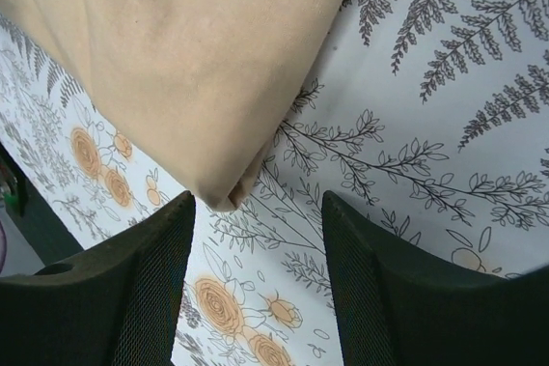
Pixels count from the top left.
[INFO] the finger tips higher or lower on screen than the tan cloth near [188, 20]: lower
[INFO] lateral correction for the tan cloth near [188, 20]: left
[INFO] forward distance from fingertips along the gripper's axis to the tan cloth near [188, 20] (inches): 1.3
